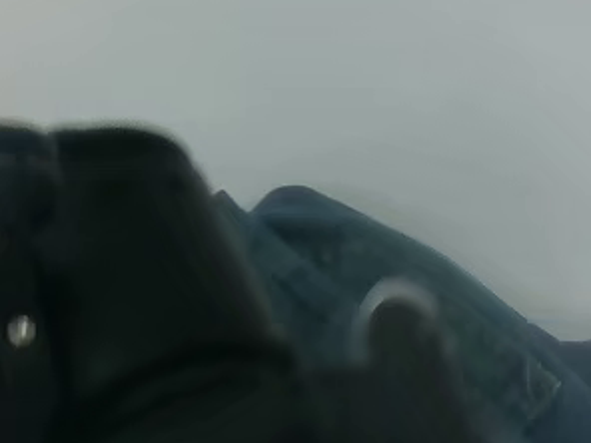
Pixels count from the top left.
- estimated depth of the spot at <98, 12> (millimetres): 605
- distance between the spot at <304, 128> and the spot at <128, 30> (millimetres): 105
- straight-line distance the spot at <156, 84> to the spot at <156, 358> (millimetres): 371
- Euclidean distance the spot at <452, 240> to the spot at <464, 236> (millimetres): 5
- depth reading for the spot at <128, 30> (millimetres): 598
- the spot at <156, 358>/the spot at <156, 84> farther from lens: spot at <156, 84>
